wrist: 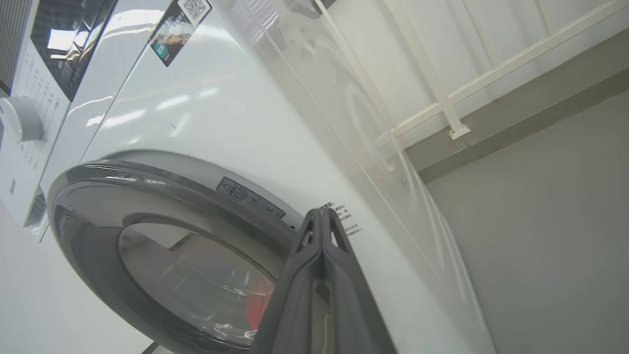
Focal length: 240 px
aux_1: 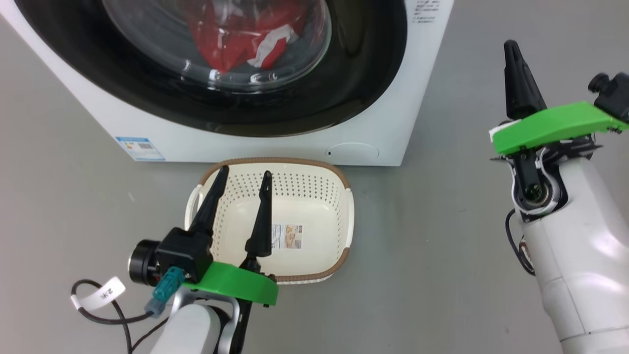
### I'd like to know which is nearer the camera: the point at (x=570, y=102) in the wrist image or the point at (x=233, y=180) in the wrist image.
point at (x=233, y=180) in the wrist image

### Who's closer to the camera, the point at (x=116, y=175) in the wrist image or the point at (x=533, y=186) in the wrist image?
point at (x=116, y=175) in the wrist image

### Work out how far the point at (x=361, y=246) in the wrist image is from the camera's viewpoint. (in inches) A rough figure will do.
9

